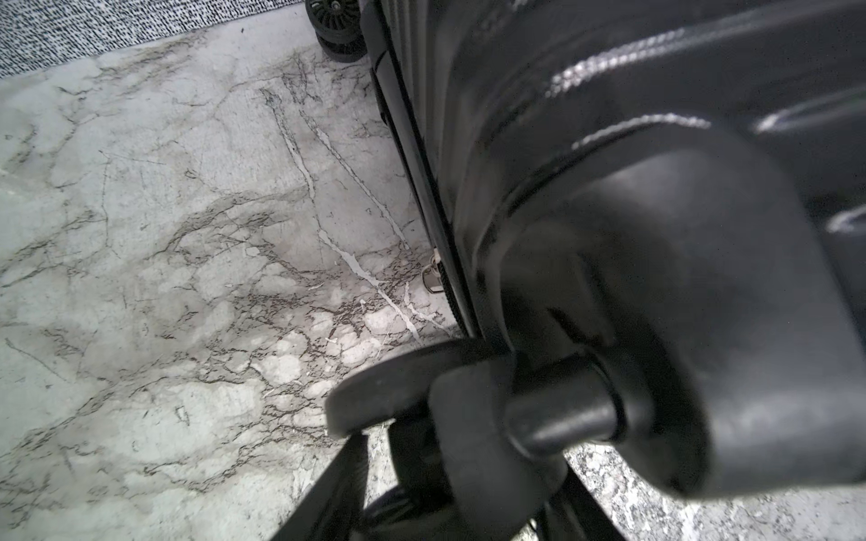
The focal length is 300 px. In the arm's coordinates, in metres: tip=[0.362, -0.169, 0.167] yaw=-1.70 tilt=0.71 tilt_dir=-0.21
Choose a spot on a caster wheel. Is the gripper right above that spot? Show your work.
Caster wheel: pixel (487, 422)
Going straight down, the gripper lands at: (427, 387)
Gap right in the image ≈ 0.006 m
Gap up in the image ≈ 0.014 m (measured parallel to the ground, though from here the point appears below the landing spot)
Image right, in the arm's axes = (cos(yaw), sin(yaw)) = (cos(-1.70), sin(-1.70)) = (-0.129, -0.992)
Image up, in the arm's axes = (-sin(yaw), cos(yaw)) = (0.992, -0.129)
Move = gap right * image right + gap up * image up = 0.006 * (-0.129, -0.992) + 0.014 * (0.992, -0.129) = (0.013, -0.008) m
Goal = tip + move = (0.362, -0.169) + (0.013, -0.008) = (0.375, -0.177) m
Length of the move = sqrt(0.013^2 + (-0.008)^2) = 0.015 m
Lined up (within 0.02 m)? 0.015 < 0.02, so yes
